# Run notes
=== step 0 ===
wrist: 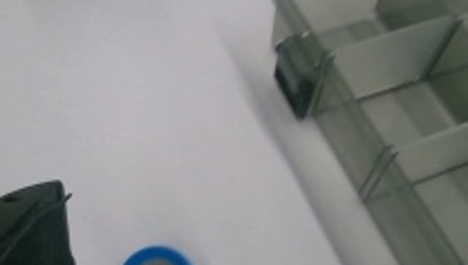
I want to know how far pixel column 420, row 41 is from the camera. 21.8 centimetres.
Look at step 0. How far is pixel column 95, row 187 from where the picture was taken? 20.6 centimetres.
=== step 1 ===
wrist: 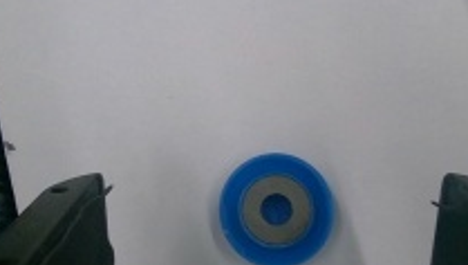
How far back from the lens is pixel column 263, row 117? 13.7 centimetres.
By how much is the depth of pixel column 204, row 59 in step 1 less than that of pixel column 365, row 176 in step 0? 5.5 centimetres.
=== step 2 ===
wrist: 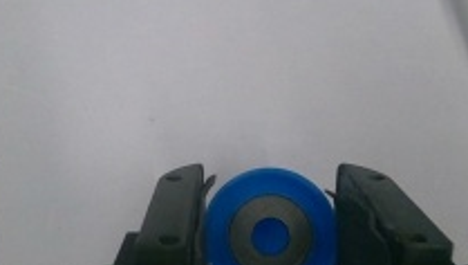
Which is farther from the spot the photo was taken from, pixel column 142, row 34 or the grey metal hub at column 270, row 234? Pixel column 142, row 34.
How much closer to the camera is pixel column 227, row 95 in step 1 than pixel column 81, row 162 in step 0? 7.4 centimetres.
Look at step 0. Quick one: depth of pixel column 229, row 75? 24.5 centimetres.
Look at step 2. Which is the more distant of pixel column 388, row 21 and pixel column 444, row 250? Pixel column 388, row 21.
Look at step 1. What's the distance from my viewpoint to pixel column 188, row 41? 14.2 centimetres.
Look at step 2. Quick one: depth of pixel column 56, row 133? 13.3 centimetres.
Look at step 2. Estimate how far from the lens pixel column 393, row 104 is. 13.6 centimetres.
